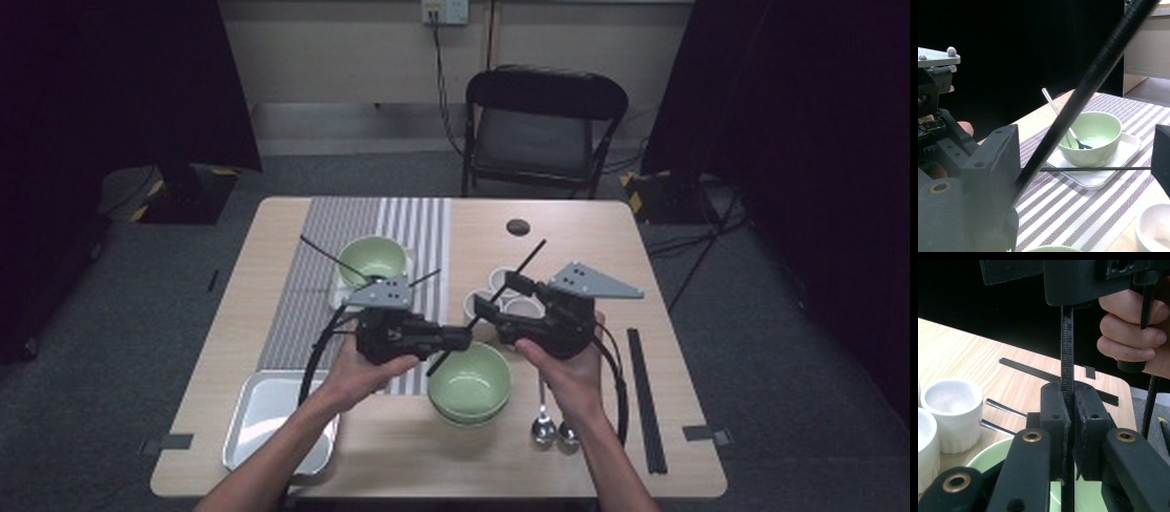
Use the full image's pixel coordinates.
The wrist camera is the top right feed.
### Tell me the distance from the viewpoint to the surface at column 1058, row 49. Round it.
1.13 metres

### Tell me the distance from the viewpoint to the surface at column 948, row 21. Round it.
0.82 metres

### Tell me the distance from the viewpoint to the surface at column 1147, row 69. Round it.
1.70 metres

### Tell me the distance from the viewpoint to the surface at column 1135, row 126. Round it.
0.48 metres

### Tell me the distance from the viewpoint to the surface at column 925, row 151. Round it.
0.17 metres

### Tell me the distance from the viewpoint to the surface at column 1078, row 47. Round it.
1.19 metres

